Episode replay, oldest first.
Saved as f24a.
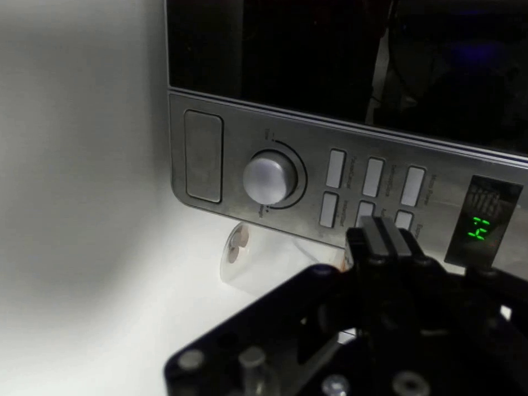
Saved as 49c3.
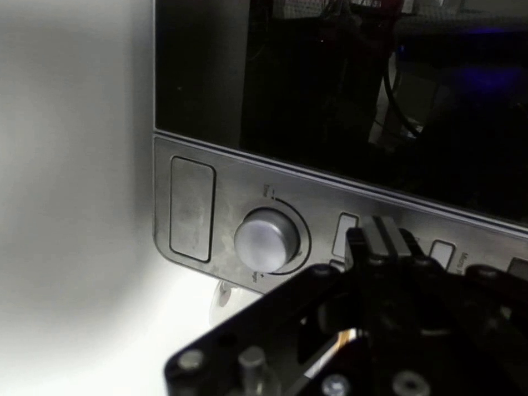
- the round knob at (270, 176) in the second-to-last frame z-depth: 23.7 cm
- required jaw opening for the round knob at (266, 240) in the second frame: 3.4 cm
